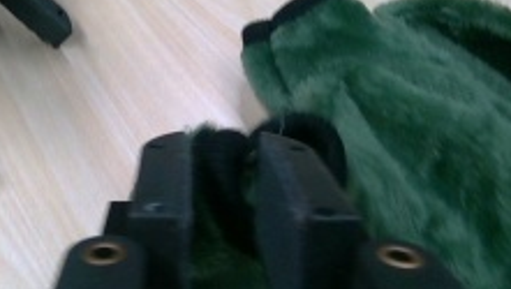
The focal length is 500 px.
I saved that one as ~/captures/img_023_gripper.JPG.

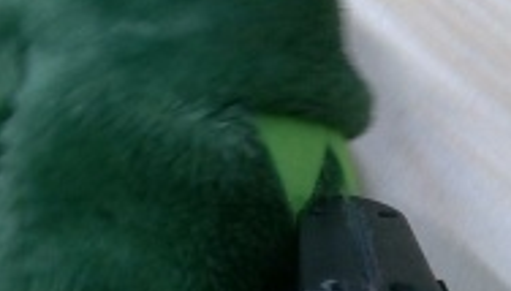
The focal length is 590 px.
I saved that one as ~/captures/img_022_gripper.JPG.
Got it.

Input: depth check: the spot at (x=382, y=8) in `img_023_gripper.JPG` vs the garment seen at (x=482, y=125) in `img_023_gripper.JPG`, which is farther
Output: The spot at (x=382, y=8) in `img_023_gripper.JPG`
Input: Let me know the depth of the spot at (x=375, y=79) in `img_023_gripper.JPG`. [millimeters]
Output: Around 196 millimetres
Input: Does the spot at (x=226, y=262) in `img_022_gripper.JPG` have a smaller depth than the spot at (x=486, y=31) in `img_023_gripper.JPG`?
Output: Yes
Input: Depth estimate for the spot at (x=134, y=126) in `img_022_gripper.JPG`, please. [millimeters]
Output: Around 92 millimetres
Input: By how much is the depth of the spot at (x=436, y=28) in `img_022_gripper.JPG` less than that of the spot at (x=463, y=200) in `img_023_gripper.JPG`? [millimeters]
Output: 28 millimetres
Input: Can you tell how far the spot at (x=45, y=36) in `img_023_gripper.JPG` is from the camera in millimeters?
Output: Around 244 millimetres
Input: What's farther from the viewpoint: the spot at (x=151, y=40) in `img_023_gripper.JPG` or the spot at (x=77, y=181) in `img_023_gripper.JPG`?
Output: The spot at (x=151, y=40) in `img_023_gripper.JPG`
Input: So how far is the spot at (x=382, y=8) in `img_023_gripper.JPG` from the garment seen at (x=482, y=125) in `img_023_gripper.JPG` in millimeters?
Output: Around 96 millimetres
